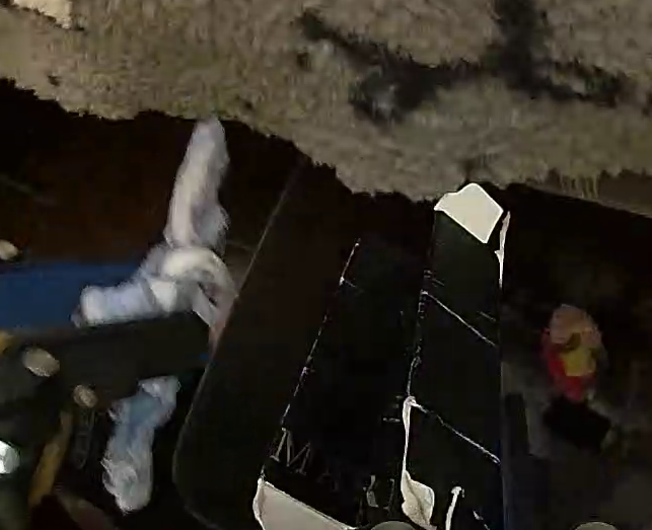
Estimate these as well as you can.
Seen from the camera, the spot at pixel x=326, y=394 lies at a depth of one hundred thirty millimetres.
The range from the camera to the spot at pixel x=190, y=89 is two hundred thirty-three millimetres.
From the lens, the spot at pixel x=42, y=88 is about two hundred eighty-two millimetres away.
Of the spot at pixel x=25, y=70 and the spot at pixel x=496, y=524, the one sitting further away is the spot at pixel x=25, y=70.
